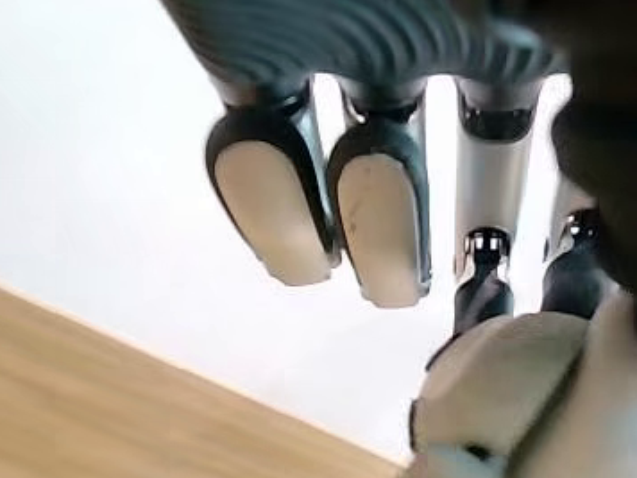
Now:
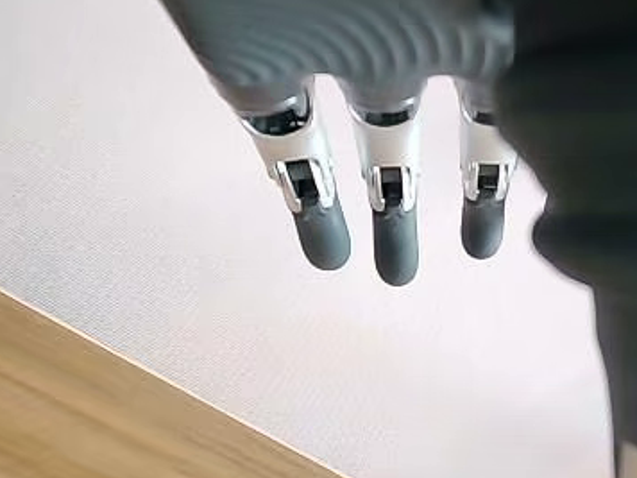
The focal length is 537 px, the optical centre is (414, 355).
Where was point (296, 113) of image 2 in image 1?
on the gripper
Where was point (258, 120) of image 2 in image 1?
on the gripper
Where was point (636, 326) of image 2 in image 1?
on the gripper
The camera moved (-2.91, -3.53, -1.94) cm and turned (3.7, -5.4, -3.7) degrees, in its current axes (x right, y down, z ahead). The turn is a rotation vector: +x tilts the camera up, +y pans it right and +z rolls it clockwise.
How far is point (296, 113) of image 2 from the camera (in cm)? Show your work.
Match in image 1: it moves with the camera, so can't triangulate
Estimated depth ≈ 10.4 cm
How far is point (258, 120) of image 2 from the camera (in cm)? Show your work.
Match in image 1: it moves with the camera, so can't triangulate
Estimated depth ≈ 10.7 cm
